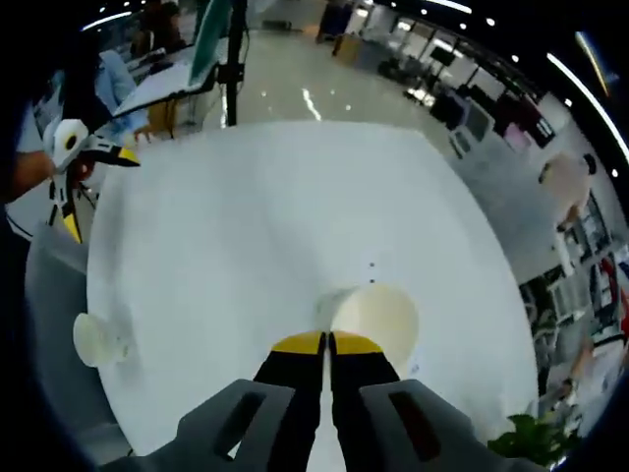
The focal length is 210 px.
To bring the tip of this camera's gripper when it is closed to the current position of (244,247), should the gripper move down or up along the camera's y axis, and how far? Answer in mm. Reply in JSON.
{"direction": "up", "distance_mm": 41}

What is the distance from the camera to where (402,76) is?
3668mm

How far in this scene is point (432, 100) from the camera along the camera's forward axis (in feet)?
11.28

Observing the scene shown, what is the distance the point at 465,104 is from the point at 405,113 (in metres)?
1.35

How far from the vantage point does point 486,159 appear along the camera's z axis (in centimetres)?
64.8

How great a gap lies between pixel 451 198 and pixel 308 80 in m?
3.12

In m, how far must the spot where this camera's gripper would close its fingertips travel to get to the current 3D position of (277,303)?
0.21

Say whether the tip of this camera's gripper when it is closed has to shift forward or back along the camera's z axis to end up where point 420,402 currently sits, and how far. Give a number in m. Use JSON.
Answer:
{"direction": "back", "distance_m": 0.082}

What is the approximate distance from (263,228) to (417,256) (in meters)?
0.33

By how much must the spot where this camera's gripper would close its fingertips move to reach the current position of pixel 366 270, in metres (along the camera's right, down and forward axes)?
(0.066, 0.006, 0.261)

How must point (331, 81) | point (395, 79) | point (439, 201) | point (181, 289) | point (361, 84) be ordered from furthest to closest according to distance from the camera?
point (395, 79) → point (361, 84) → point (331, 81) → point (439, 201) → point (181, 289)

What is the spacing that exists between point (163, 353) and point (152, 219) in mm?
254

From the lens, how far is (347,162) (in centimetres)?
52.1

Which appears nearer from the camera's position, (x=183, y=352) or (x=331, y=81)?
(x=183, y=352)

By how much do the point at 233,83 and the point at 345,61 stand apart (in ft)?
15.68

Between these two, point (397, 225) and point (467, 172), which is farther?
point (467, 172)

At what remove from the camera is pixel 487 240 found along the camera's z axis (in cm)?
57.2

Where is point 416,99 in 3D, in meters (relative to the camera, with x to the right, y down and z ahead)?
(2.000, -3.061, 3.516)

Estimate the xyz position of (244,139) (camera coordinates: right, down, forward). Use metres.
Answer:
(-0.211, -0.260, 0.470)

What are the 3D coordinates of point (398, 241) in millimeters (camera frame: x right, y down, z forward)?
(163, 6, 444)

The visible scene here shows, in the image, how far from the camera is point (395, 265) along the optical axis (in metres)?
0.41

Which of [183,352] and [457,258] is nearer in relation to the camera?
[183,352]

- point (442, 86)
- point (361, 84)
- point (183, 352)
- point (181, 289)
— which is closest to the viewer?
point (183, 352)

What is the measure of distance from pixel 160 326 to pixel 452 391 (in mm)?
591

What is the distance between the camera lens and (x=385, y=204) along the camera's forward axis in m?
0.49

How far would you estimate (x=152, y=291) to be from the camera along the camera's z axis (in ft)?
0.84

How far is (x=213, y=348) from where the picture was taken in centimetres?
25.4
